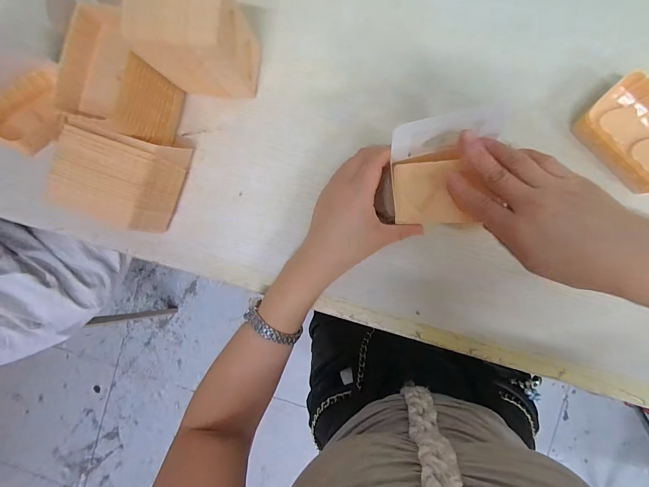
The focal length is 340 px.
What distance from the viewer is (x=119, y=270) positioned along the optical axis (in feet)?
2.315

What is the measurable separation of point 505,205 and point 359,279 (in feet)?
0.521

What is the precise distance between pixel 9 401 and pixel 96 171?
4.474 ft

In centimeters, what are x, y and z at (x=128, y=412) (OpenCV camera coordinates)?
(-66.6, 58.3, 119.1)

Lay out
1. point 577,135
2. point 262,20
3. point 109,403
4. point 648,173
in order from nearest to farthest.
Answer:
point 648,173, point 577,135, point 262,20, point 109,403

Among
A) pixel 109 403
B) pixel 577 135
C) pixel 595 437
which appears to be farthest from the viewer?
pixel 109 403

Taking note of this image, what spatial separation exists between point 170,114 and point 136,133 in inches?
1.88

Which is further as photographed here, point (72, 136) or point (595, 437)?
point (595, 437)

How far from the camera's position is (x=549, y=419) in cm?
95.5

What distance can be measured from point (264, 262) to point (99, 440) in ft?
4.211

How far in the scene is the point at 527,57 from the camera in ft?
1.120

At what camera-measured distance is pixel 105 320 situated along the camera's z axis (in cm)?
123.1

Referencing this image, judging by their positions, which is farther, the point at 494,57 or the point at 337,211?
the point at 494,57

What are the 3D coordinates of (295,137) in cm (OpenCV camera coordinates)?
(-3.0, -11.4, 37.8)

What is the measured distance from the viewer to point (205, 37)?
0.951ft

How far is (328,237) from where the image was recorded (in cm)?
31.2

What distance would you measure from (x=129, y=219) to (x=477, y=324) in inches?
14.26

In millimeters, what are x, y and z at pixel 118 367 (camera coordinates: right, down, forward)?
(-712, 438, 1221)

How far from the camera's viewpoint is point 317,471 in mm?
254

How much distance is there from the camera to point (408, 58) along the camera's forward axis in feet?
1.163

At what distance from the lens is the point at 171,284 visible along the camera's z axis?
1.174 meters

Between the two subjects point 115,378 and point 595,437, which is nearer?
point 595,437

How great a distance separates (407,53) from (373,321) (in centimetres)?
28.4
